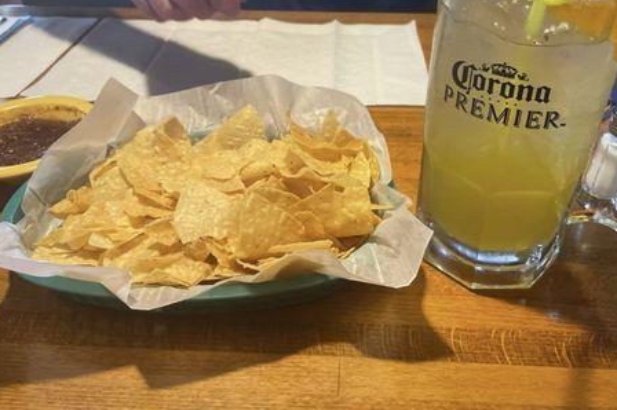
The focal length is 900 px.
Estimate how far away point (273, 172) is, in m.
0.59
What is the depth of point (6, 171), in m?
0.62
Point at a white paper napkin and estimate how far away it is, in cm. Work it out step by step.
Pixel: (245, 55)
Edge pixels: (25, 91), (422, 58)
Size in the image = √((422 - 25)² + (91 - 58)²) = 398 px
Real size ≈ 38.9 cm
Depth = focal length · real size / size in the image = 900 · 38.9 / 398 = 88.0 cm
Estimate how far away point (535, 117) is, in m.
0.50
